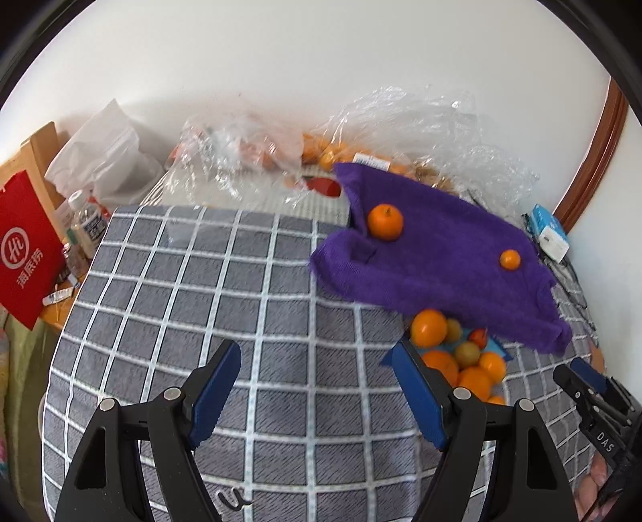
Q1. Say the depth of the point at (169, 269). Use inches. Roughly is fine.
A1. 8 inches

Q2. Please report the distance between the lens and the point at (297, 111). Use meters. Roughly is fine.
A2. 0.37 meters

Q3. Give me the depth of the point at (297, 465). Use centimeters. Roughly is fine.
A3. 13 centimeters

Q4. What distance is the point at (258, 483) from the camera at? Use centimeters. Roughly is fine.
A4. 12 centimeters

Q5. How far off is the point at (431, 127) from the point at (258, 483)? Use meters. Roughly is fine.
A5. 0.52 meters

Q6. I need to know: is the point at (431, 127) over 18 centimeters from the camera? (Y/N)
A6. Y

